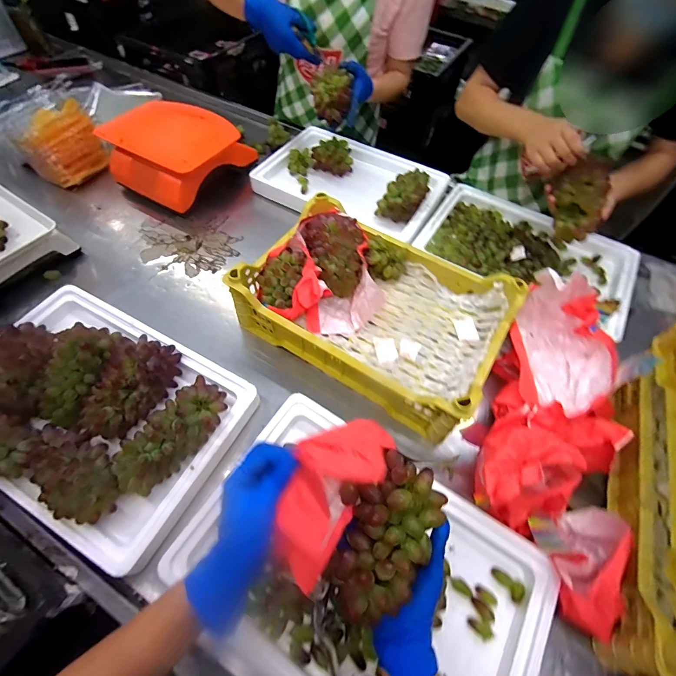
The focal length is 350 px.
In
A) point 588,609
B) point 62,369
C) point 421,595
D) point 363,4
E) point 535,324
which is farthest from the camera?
point 363,4

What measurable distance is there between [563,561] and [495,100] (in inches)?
32.89

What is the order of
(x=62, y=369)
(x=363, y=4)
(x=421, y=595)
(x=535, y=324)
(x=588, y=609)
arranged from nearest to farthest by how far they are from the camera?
(x=421, y=595) < (x=588, y=609) < (x=62, y=369) < (x=535, y=324) < (x=363, y=4)

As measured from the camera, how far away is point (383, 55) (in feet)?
3.034

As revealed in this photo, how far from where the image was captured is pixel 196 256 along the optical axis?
791 millimetres

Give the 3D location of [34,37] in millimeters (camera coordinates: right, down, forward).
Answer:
(-972, -963, 1111)

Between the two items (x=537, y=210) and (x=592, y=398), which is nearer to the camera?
(x=592, y=398)

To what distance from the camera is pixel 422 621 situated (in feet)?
1.089

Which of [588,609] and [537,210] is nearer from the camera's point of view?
[588,609]

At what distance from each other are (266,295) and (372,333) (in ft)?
0.671

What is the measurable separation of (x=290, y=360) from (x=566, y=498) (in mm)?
474

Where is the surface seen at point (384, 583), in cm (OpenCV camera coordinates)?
(4.2, 22.3, 31.6)

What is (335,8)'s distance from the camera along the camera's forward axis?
781mm

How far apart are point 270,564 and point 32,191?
116.2 cm

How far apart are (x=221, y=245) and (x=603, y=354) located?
0.779 m

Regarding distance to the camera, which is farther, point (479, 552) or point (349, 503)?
point (479, 552)

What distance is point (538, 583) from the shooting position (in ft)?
1.476

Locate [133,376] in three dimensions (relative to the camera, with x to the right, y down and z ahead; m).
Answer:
(-0.309, 0.059, 0.525)

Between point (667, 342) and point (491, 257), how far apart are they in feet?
1.137

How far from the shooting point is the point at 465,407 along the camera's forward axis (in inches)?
19.06

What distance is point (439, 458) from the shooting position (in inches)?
22.73

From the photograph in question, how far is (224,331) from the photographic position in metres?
0.685

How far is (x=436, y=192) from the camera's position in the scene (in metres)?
0.897
